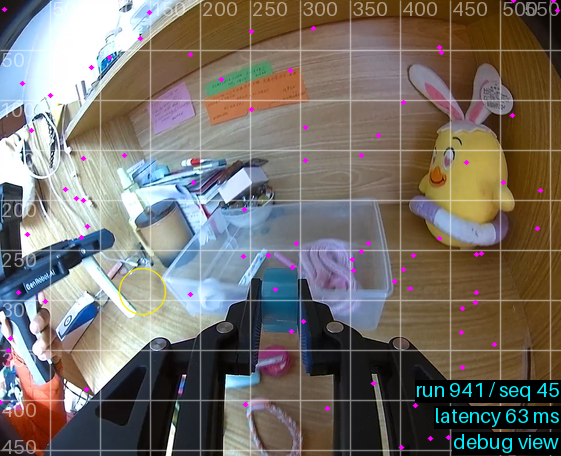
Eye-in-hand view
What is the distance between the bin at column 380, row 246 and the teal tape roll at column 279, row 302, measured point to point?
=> 6.0 inches
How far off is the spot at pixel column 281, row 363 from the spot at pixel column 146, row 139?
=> 23.7 inches
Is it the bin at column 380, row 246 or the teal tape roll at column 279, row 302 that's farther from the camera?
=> the bin
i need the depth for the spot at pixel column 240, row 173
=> 14.8 inches
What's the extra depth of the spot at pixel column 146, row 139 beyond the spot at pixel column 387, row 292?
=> 12.5 inches
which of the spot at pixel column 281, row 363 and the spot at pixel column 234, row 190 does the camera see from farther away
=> the spot at pixel column 234, row 190
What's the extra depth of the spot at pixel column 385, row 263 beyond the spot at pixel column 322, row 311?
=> 3.6 inches
